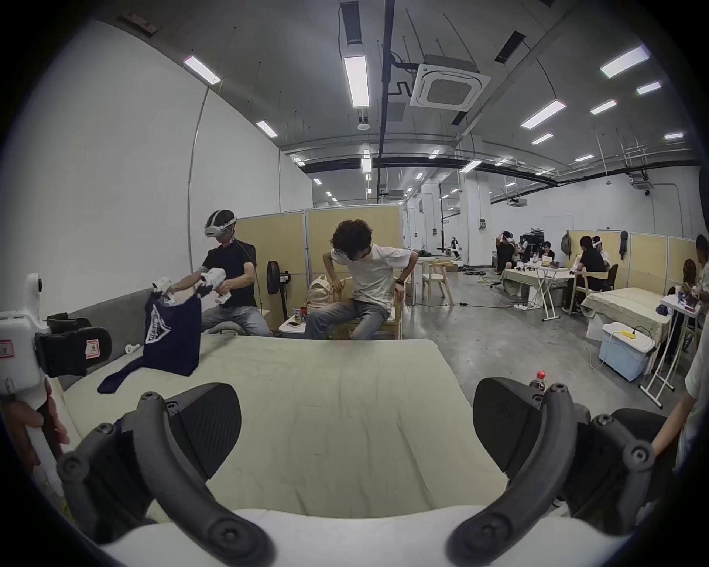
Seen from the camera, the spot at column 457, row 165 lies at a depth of 5.733 meters.
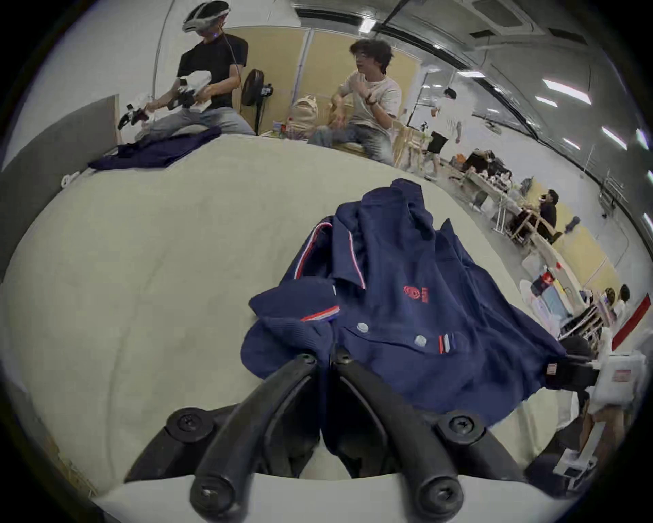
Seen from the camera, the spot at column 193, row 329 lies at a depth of 0.173 meters.
